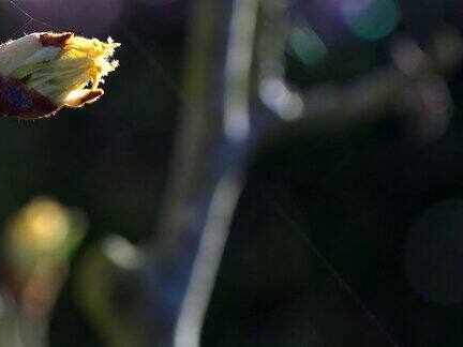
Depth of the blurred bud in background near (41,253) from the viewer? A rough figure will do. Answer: 0.29 metres
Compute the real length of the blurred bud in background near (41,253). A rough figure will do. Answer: 0.02 metres
